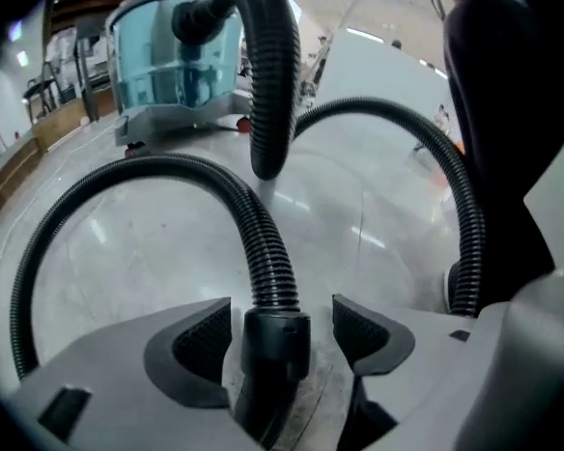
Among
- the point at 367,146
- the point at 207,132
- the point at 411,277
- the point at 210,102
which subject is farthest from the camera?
the point at 367,146

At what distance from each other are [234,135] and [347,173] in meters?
0.318

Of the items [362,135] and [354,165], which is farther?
[362,135]

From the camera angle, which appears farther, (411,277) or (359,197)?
(359,197)

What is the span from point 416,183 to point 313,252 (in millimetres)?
629

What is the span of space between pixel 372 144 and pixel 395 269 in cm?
68.4

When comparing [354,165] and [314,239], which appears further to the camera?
[354,165]

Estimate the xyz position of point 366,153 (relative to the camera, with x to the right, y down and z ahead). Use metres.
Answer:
(0.336, -0.290, 0.499)

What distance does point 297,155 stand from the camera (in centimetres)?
34.6

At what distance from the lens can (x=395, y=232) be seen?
249 millimetres

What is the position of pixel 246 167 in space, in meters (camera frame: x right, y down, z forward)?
(-0.071, -0.116, 0.278)

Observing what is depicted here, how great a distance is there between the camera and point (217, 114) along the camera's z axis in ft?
0.900

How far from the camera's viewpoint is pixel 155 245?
148 millimetres

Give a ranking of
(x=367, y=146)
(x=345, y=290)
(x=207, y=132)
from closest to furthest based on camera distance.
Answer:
(x=345, y=290) → (x=207, y=132) → (x=367, y=146)

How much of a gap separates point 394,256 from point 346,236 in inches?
3.94

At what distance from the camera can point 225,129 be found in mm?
367

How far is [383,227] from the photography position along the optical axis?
0.249 m

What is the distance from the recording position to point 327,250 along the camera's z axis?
0.193 m

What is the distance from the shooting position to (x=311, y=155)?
363 millimetres

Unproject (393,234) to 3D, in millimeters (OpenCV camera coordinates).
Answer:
(217, 17, 243)

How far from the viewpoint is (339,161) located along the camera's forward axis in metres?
0.377

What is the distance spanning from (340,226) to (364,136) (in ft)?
2.402

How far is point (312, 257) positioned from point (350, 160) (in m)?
0.367
